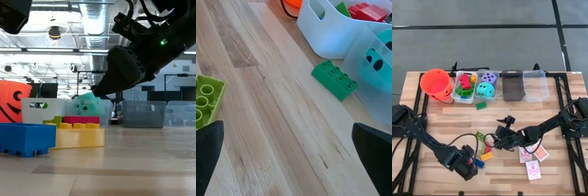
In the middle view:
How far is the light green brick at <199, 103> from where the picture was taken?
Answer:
17.7 cm
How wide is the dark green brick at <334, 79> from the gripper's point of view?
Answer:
3.6 cm
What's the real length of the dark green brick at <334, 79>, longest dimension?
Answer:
6.4 cm
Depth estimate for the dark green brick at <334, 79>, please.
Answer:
25.8 cm
